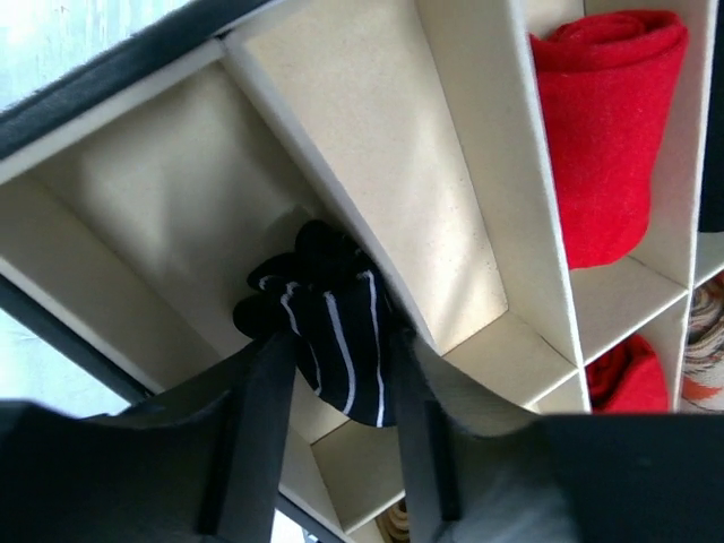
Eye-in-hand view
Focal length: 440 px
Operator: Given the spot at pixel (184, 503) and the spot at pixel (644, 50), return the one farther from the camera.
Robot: Looks like the spot at pixel (644, 50).
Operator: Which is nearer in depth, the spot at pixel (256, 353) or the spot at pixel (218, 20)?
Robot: The spot at pixel (218, 20) is the nearer one.
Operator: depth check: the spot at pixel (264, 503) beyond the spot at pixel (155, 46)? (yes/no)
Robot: Yes
